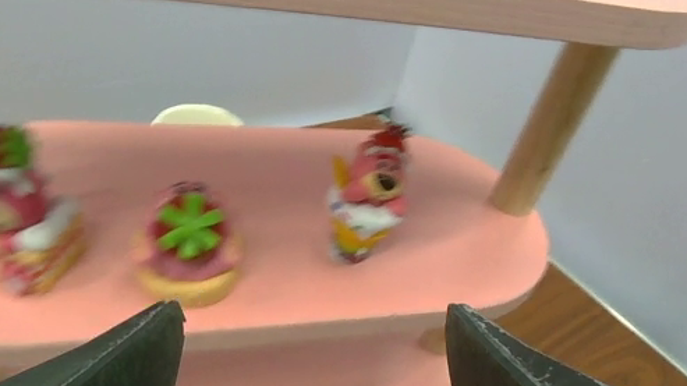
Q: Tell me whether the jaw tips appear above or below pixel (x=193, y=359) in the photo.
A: Above
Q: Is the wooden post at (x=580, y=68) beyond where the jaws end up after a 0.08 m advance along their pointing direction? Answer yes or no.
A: Yes
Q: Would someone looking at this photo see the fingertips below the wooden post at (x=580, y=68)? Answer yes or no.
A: Yes
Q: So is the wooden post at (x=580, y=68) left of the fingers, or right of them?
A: right
